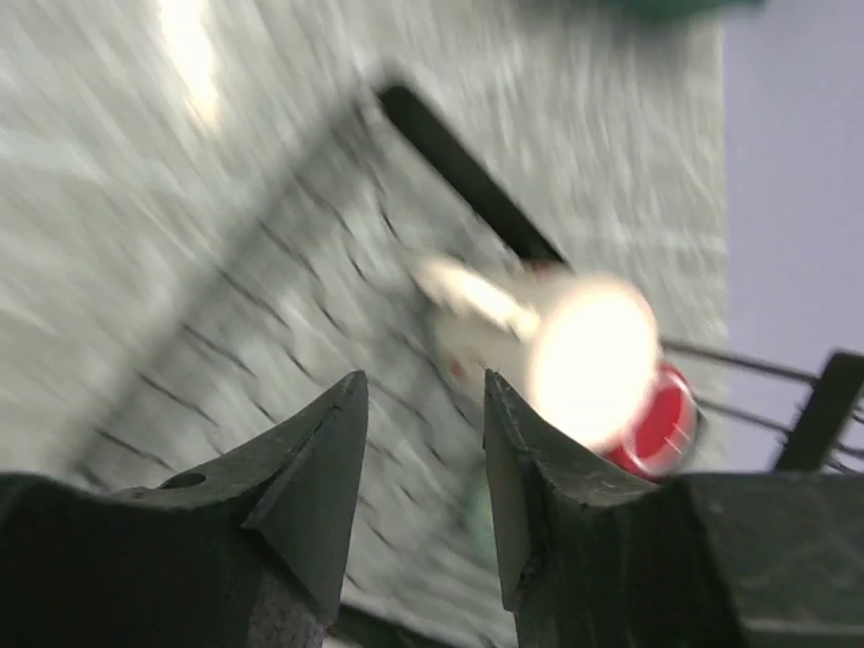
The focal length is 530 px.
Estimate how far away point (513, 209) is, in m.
0.338
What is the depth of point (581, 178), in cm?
44.8
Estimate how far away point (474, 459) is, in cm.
41.6
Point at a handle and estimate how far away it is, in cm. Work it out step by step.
Pixel: (454, 286)
Endpoints: (415, 265), (535, 333)
Apparent size = √((535 - 415)² + (333 - 265)²) = 138 px
True size ≈ 7.6 cm
Distance from the camera = focal length × true size / apparent size = 530 × 7.6 / 138 = 29.2 cm
